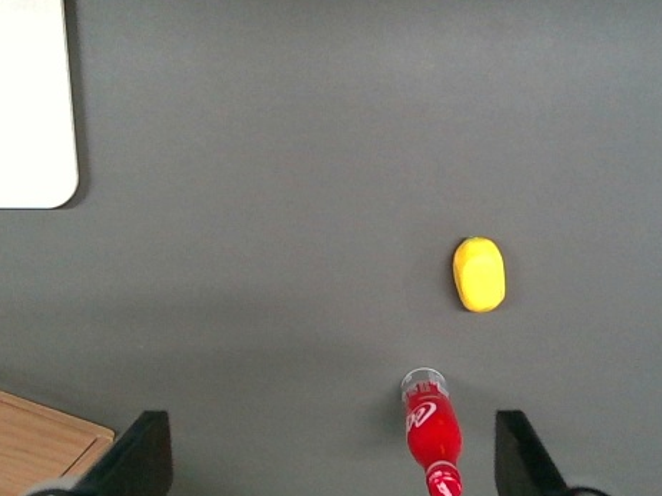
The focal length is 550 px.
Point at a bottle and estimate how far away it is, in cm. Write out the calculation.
Location: (432, 428)
Edge pixels: (408, 444), (459, 428)
Span in the image = √((459 - 408)² + (444 - 428)²) = 53 px
Actual span ≈ 5.1 cm
Depth = focal length · actual span / span in the image = 550 · 5.1 / 53 = 52.9 cm
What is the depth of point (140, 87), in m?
0.571
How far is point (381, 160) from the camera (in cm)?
58.6
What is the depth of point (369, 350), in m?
0.624
